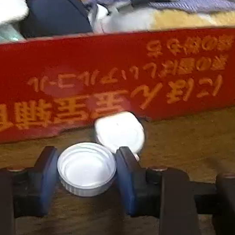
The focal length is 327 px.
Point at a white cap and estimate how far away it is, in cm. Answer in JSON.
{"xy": [87, 174], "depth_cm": 14.5}
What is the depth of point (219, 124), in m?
0.21
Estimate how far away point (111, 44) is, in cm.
16.1
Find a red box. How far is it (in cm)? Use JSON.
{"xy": [45, 83], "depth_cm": 16.5}
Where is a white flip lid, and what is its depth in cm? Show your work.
Location: (119, 132)
Endpoints: (94, 127), (145, 135)
Span in pixels = √((145 − 94)² + (135 − 127)²) = 52 px
Real span ≈ 3.0 cm
Distance = focal length × real span / span in pixels = 327 × 3.0 / 52 = 18.9 cm
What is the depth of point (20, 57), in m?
0.15
